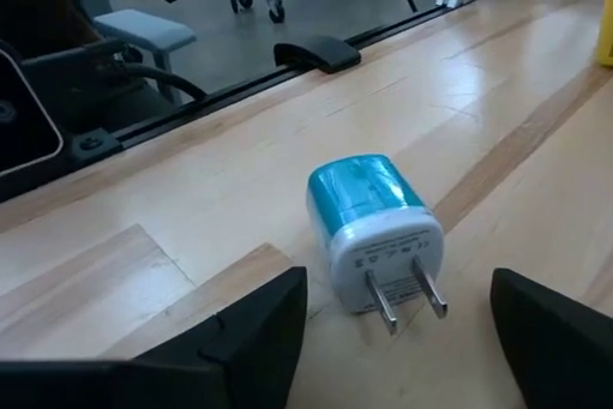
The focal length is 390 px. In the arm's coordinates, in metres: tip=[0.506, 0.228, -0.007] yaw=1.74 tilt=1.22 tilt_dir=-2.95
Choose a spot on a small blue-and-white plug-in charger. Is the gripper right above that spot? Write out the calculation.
Small blue-and-white plug-in charger: pixel (370, 228)
Spot straight below the gripper: (401, 284)
Gap right in the picture ≈ -0.008 m
Gap up in the picture ≈ -0.004 m
Picture right, in the arm's axes = (cos(yaw), sin(yaw)) = (cos(1.74), sin(1.74)) = (-0.168, 0.986)
Picture up, in the arm's axes = (-sin(yaw), cos(yaw)) = (-0.986, -0.168)
Move = gap right × picture right + gap up × picture up = -0.008 × (-0.168, 0.986) + (-0.004) × (-0.986, -0.168) = (0.005, -0.007) m
New position = tip + move = (0.506, 0.228) + (0.005, -0.007) = (0.511, 0.221) m
Distance to move = √(0.005² + (-0.007)²) = 0.009 m
Lined up (within 0.02 m)? 0.009 < 0.02, so yes
